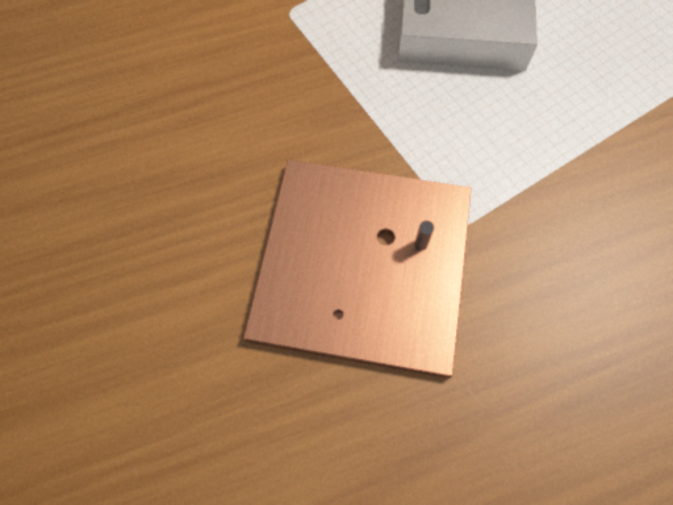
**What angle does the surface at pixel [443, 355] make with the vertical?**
Approximately 90°

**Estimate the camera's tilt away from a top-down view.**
Approximately 22°

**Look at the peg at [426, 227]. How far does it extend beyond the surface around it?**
Approximately 2.7 centimetres

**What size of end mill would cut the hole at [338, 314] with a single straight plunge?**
Approximately 0.7 centimetres

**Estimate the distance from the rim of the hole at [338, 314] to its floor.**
Approximately 0.7 centimetres

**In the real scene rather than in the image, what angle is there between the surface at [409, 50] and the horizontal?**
Approximately 90°

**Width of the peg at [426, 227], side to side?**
Approximately 0.9 centimetres

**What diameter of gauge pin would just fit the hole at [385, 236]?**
Approximately 1.2 centimetres

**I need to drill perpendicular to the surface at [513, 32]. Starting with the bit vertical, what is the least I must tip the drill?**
Approximately 0°

